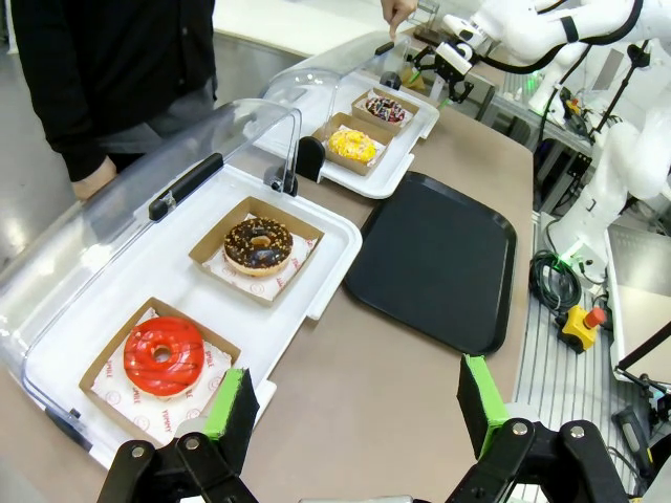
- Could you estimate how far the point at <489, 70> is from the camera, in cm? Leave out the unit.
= 155.1
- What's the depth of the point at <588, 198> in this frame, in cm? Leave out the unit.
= 79.9
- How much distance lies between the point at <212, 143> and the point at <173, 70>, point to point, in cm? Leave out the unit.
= 33.4
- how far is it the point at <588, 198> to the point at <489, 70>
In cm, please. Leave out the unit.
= 105.7
